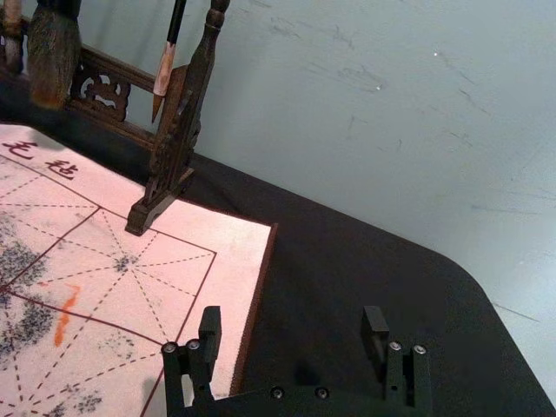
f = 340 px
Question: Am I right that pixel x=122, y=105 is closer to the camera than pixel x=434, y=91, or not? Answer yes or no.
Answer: Yes

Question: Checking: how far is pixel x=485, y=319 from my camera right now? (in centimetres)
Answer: Along the camera's viewing axis, pixel x=485, y=319 is 35.6 cm out.

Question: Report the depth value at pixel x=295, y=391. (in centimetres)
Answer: The camera sees pixel x=295, y=391 at a depth of 10.1 cm.

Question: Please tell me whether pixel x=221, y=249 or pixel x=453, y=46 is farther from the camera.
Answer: Checking pixel x=221, y=249 against pixel x=453, y=46, the farther from the camera turns out to be pixel x=453, y=46.

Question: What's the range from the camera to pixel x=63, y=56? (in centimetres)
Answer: The camera is separated from pixel x=63, y=56 by 24.3 cm.

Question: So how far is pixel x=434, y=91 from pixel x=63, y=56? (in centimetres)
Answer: Measured point to point, pixel x=434, y=91 and pixel x=63, y=56 are 34.1 cm apart.

